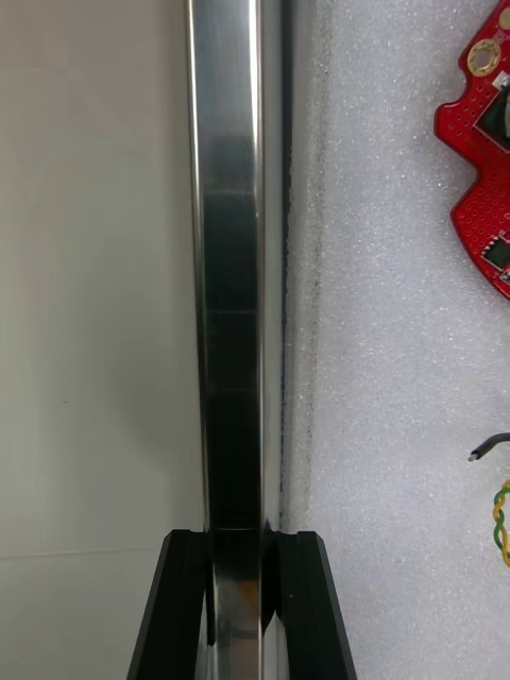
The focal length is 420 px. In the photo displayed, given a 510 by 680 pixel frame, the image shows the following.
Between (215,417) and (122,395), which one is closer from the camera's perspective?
(215,417)

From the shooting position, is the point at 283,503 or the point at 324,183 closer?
the point at 324,183

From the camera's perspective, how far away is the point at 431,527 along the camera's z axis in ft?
0.419

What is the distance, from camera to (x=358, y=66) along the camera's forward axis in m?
0.096

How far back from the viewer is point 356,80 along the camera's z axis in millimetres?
97

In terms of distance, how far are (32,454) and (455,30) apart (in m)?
0.155

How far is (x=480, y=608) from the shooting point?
13.5 centimetres

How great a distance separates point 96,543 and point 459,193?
145 mm

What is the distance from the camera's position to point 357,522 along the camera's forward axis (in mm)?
128

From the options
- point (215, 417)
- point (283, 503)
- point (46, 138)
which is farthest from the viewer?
point (283, 503)

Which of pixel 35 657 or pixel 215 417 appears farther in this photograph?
pixel 35 657

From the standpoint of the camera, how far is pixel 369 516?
12.7 cm

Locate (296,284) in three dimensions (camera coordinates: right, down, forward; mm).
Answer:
(13, -14, 110)

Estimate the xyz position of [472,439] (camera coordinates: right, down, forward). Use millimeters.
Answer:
(65, 29, 120)

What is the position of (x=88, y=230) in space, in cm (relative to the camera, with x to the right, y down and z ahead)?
(-4.0, -2.8, 10.7)

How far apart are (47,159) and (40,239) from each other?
20 mm

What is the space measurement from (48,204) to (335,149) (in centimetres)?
7.3

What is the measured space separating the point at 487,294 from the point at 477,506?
0.065 metres

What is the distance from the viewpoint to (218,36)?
64 millimetres

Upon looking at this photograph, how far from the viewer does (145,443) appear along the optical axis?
0.123 metres

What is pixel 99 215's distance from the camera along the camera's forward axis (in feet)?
0.348

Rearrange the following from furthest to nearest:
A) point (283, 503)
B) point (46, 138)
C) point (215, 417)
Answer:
point (283, 503)
point (46, 138)
point (215, 417)

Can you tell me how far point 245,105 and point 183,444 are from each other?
9.1cm
